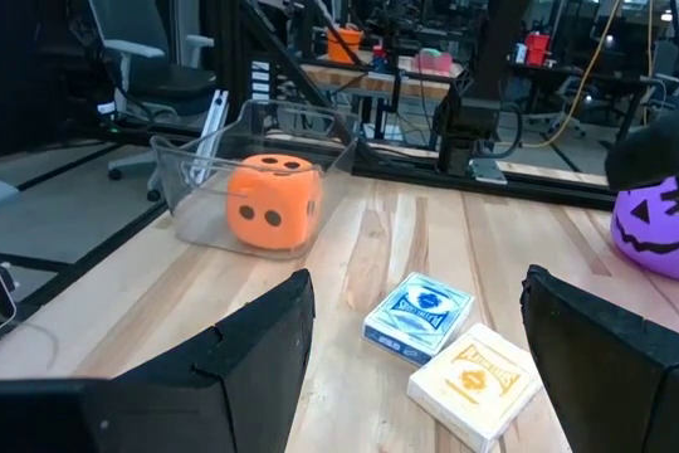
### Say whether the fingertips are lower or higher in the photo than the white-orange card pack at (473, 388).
higher

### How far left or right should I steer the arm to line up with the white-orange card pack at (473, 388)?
right: 0.050 m

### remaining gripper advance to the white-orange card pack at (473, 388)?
0.132 m

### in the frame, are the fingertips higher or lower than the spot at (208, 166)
lower

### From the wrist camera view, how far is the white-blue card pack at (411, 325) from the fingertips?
0.237 m

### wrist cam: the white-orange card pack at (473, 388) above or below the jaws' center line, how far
down: 0.154 m

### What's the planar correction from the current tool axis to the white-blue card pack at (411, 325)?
right: 0.010 m, down: 0.141 m

